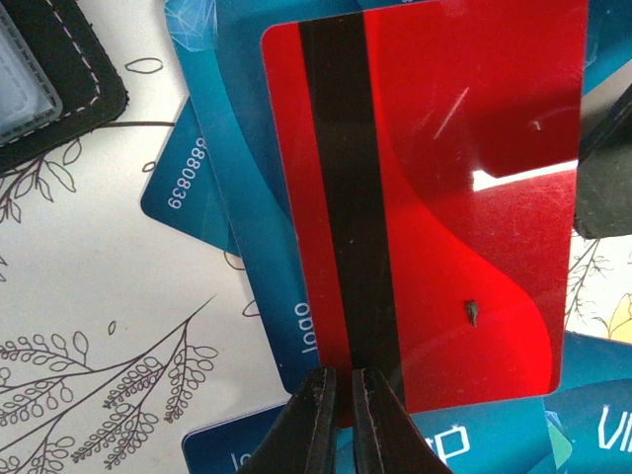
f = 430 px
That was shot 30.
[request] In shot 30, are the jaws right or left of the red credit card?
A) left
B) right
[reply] A) left
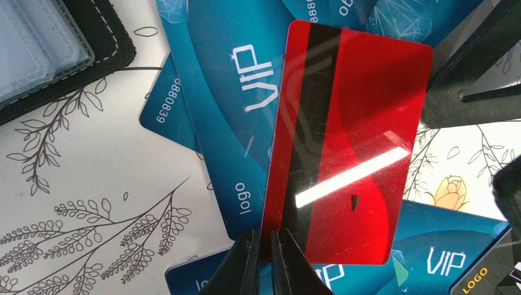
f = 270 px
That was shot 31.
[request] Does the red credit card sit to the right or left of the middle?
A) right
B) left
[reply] A) right
